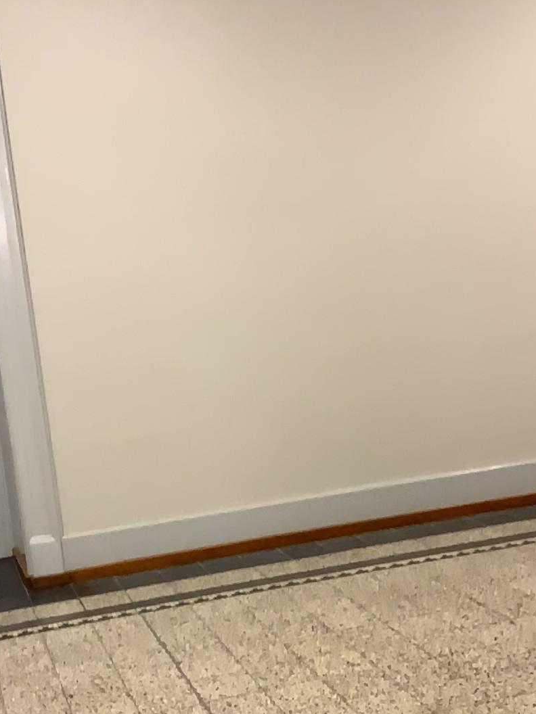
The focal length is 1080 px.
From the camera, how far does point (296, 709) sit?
3.19 meters

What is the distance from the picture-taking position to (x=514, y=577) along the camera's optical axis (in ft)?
14.1

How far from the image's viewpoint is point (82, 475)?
491 cm

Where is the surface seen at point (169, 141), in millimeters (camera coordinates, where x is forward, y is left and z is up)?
(4986, 450, 974)

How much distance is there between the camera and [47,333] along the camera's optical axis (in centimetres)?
480

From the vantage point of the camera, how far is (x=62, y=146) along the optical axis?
483cm

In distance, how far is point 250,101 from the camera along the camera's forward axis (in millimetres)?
5093

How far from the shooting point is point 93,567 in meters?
4.85

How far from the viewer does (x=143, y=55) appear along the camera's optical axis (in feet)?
16.2

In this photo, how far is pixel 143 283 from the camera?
497 centimetres
